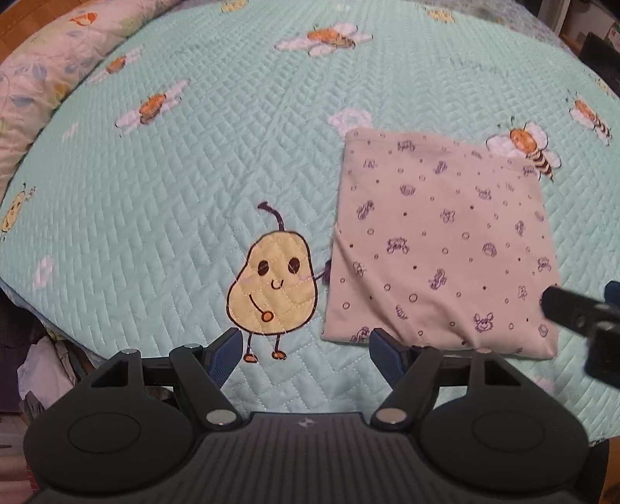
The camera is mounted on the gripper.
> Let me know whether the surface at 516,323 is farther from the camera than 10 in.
Nope
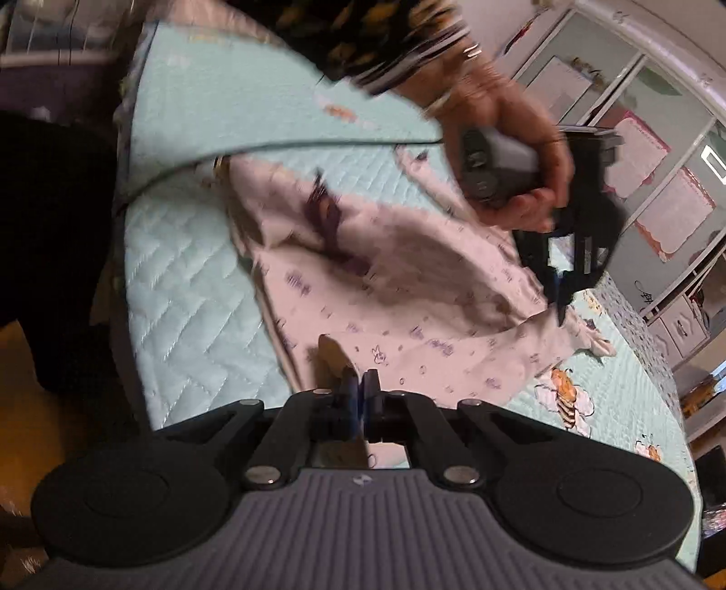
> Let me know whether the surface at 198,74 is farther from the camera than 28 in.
Nope
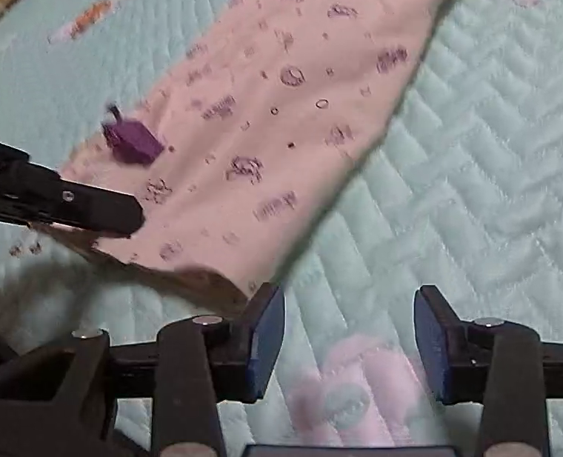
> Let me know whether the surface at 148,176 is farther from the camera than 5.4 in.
Yep
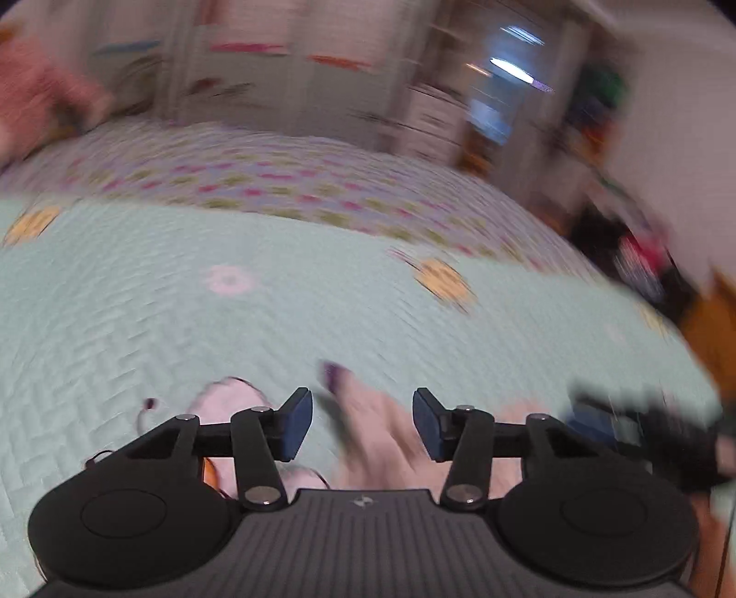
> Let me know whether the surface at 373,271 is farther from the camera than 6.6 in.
Yep
